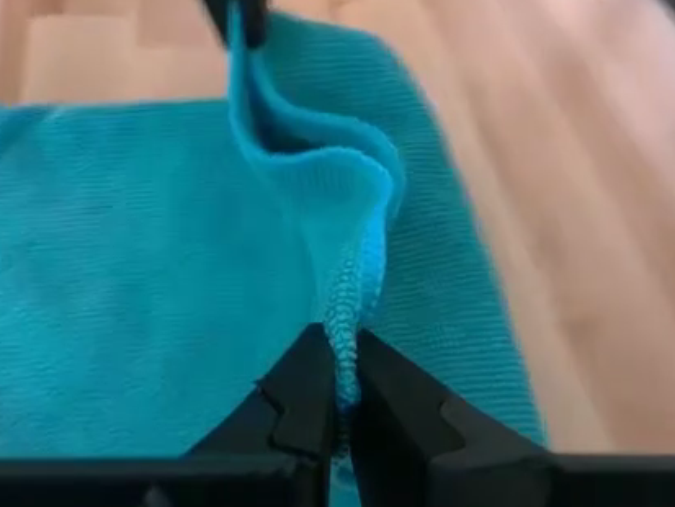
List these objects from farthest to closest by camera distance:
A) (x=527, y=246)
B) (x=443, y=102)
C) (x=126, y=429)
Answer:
(x=443, y=102)
(x=527, y=246)
(x=126, y=429)

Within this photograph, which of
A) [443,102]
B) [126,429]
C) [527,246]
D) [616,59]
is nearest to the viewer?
[126,429]

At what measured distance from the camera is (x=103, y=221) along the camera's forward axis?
158 mm

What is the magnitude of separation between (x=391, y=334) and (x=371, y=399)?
77 mm

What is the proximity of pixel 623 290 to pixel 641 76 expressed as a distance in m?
0.125

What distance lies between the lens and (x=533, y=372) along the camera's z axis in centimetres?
16.9

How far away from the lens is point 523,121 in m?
0.228

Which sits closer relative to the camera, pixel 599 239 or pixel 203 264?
pixel 203 264

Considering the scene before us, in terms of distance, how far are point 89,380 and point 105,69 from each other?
0.411ft

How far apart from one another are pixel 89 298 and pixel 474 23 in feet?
0.702

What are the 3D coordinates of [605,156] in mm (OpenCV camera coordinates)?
(109, -40, 226)

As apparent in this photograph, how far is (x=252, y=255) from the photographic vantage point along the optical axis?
0.532 feet

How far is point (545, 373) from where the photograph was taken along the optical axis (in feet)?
0.556

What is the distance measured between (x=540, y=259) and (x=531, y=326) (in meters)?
0.027

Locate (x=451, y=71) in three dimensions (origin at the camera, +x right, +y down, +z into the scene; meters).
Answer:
(0.049, -0.080, 0.236)

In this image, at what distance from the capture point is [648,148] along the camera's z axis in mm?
235

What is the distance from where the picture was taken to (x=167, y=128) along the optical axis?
178 mm

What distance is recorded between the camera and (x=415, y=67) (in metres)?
0.232

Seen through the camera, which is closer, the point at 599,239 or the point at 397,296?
the point at 397,296

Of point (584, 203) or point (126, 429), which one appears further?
point (584, 203)

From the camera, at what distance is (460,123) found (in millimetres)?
220

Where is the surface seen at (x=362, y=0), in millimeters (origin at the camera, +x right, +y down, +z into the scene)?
(11, -119, 250)

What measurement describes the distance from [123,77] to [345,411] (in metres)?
0.164
